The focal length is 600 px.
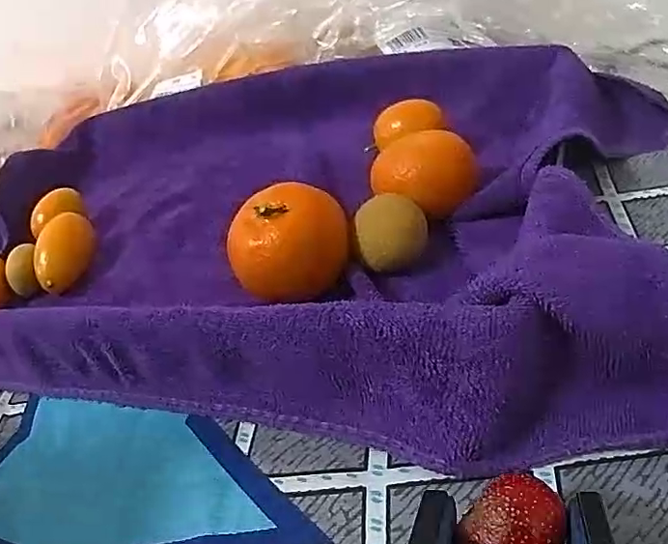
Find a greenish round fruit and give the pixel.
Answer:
[391, 233]

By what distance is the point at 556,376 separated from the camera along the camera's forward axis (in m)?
0.130

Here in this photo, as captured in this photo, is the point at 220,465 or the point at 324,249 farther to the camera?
the point at 324,249

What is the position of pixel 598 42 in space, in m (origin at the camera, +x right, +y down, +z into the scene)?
(0.154, -0.149, 0.327)

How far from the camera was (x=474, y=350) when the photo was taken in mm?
130

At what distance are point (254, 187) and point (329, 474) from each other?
17.3cm

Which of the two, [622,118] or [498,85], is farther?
[498,85]

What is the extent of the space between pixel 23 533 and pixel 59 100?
380 mm

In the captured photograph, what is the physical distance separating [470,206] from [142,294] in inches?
5.52

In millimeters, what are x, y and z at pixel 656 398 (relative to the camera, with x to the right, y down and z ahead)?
(78, 30, 126)

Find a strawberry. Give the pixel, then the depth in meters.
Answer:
[512, 542], 0.099 meters

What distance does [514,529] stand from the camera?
0.100 meters

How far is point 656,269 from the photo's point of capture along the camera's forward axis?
130 millimetres

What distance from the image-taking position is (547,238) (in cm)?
14.0

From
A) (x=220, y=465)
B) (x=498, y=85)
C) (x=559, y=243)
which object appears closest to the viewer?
(x=559, y=243)

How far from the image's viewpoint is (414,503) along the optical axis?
13.8 centimetres

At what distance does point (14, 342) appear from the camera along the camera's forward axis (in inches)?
8.12

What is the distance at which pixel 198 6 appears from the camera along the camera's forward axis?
0.426 metres

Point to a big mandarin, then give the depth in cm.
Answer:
(288, 241), 18.9 cm

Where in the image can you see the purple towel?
(326, 339)

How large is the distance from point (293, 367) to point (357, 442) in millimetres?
27
